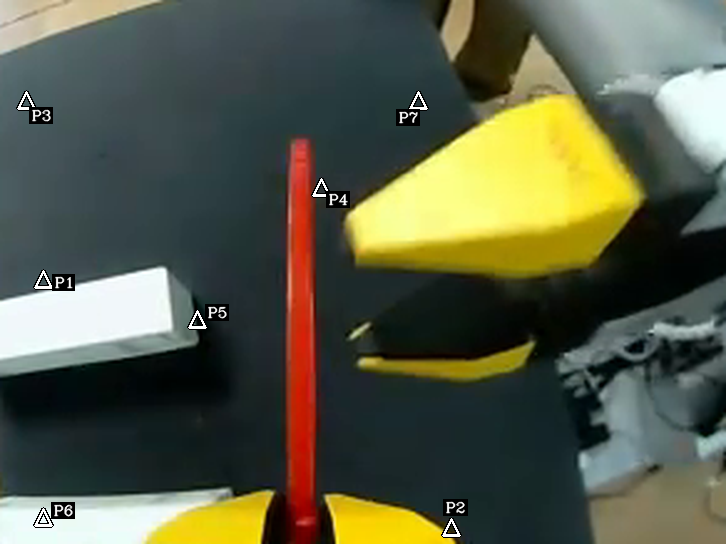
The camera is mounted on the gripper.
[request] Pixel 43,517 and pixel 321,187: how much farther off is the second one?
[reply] Roughly 23.2 centimetres
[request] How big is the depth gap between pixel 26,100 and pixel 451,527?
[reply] Roughly 10.1 centimetres
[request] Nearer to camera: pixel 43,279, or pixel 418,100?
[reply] Pixel 43,279
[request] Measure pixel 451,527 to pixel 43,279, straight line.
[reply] Roughly 56.7 centimetres
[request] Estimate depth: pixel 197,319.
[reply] Roughly 57.2 centimetres
